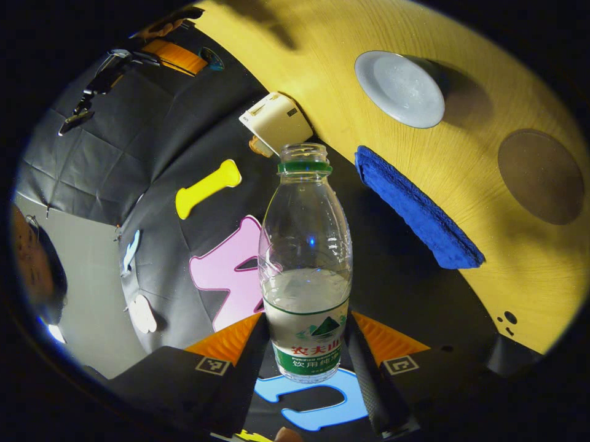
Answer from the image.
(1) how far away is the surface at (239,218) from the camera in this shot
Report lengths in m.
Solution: Approx. 0.530 metres.
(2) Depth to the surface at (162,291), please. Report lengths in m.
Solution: Approx. 0.593 metres.
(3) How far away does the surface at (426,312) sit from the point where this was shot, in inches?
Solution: Approx. 12.1 inches.
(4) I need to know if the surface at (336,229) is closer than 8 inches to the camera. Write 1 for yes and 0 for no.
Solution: 1
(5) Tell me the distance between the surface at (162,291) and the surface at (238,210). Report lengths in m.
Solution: Approx. 0.501 metres.
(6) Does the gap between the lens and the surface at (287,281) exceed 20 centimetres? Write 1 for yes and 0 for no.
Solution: 0
